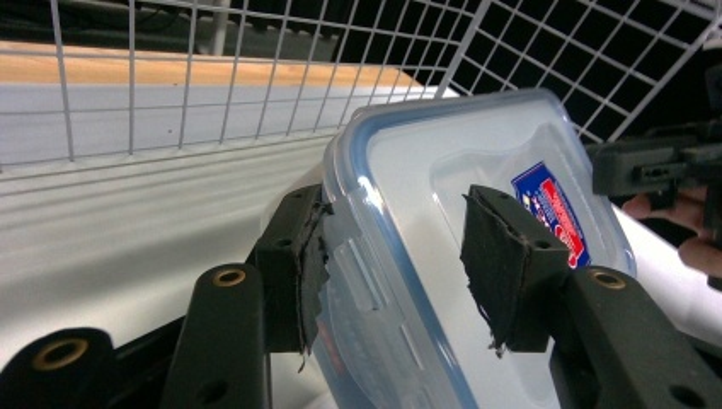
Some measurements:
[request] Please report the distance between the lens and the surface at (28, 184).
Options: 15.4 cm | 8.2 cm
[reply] 15.4 cm
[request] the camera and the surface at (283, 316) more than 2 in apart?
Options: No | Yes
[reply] Yes
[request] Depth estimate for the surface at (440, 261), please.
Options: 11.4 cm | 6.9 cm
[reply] 11.4 cm
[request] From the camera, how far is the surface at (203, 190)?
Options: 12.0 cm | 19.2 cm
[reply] 19.2 cm
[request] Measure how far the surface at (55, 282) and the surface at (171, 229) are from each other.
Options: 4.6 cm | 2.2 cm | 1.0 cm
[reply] 4.6 cm
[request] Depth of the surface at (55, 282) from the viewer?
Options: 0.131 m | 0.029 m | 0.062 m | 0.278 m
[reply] 0.131 m
